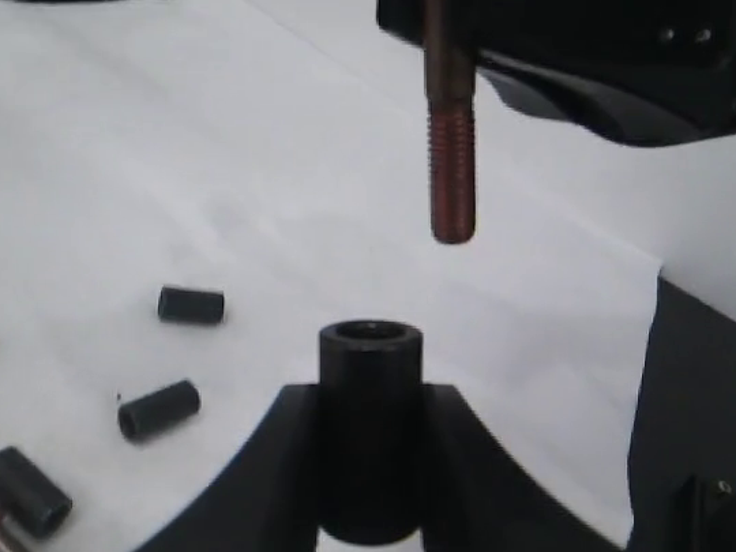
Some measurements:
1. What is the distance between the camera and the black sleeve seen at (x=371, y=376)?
About 10.5 cm
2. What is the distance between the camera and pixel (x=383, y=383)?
About 10.6 cm
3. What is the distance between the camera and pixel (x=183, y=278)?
About 39.6 cm
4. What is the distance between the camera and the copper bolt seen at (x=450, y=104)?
About 12.2 cm
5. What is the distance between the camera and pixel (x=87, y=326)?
About 34.5 cm
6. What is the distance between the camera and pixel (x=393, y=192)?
About 57.7 cm
